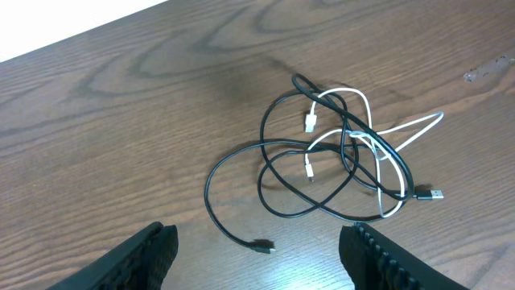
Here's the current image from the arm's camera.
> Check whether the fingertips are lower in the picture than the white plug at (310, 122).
yes
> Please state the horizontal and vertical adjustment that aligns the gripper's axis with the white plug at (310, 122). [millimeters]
right 73mm, then down 63mm
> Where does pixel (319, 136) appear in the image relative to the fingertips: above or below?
above
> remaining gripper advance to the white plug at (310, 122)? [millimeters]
281mm
